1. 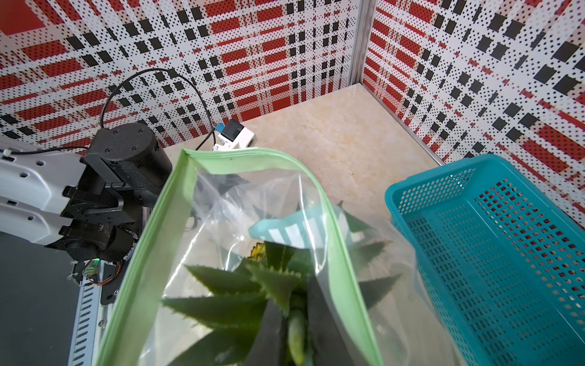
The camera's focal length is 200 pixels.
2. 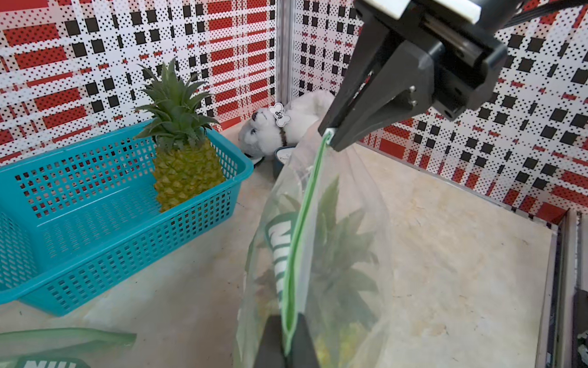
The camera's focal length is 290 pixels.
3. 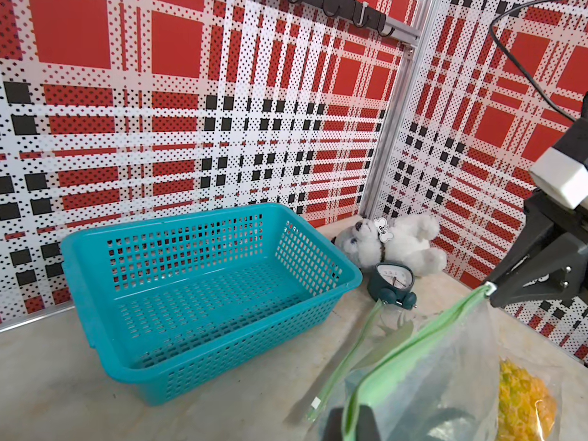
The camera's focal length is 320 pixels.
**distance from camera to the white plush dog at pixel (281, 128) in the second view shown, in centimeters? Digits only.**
62.7

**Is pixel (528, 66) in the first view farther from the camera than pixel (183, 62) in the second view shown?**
nope

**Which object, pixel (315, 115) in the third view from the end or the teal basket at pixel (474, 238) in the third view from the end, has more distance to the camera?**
pixel (315, 115) in the third view from the end

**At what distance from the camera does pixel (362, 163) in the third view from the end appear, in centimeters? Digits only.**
54.9

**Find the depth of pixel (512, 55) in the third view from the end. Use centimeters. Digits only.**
36.1

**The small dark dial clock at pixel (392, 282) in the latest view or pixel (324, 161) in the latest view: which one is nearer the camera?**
small dark dial clock at pixel (392, 282) in the latest view

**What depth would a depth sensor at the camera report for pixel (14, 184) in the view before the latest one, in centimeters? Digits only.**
45.2

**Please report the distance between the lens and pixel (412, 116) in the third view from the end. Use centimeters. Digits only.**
61.6

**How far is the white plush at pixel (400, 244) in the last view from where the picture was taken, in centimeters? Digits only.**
66.1

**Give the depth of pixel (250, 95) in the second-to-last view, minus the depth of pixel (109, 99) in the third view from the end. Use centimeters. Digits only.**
42.8

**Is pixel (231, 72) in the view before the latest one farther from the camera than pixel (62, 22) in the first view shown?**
yep

